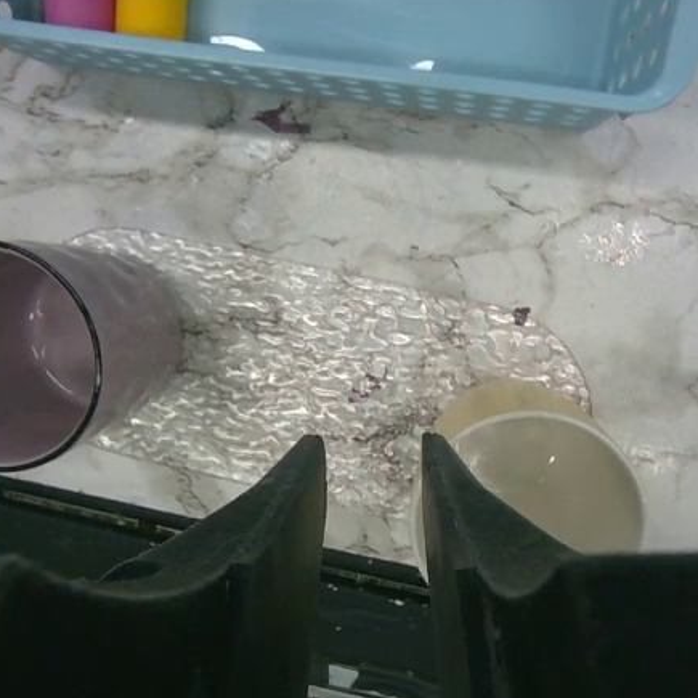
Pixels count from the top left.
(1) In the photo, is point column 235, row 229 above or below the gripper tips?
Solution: Above.
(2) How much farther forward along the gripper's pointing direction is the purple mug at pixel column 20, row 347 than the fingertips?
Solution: Approximately 12.3 centimeters.
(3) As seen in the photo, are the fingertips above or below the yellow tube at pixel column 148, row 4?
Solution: Below.
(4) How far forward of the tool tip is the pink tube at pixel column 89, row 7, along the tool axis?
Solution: Approximately 20.9 centimeters.
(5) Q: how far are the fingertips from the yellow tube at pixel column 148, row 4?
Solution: Approximately 23.5 centimeters.
